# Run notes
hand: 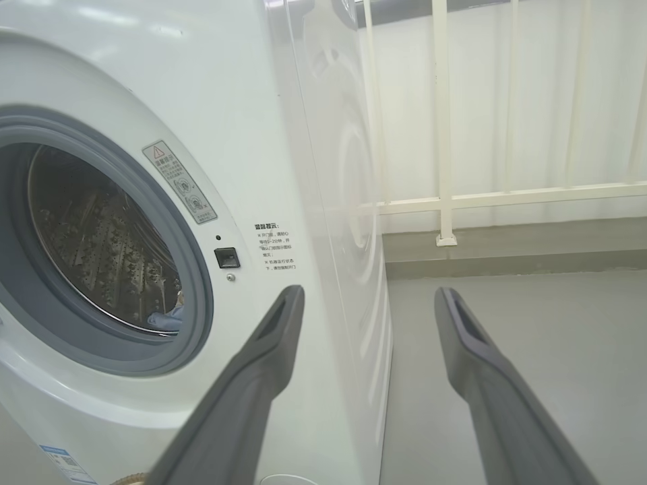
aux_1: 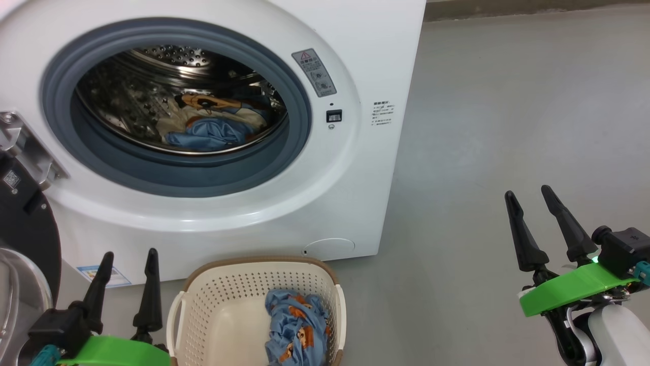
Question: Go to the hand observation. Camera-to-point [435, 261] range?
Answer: Approximately 98.4 centimetres.

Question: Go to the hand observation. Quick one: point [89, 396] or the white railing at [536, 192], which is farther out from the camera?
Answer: It's the white railing at [536, 192].

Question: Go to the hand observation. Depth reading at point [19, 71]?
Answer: Looks like 29.4 centimetres.

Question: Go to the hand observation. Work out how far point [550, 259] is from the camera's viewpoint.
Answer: Looks like 89.9 centimetres.

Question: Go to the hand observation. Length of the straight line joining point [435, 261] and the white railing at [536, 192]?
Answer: Just about 35.9 centimetres.

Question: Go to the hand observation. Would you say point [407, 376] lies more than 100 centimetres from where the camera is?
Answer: No

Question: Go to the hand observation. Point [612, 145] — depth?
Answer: That's 86.8 centimetres.

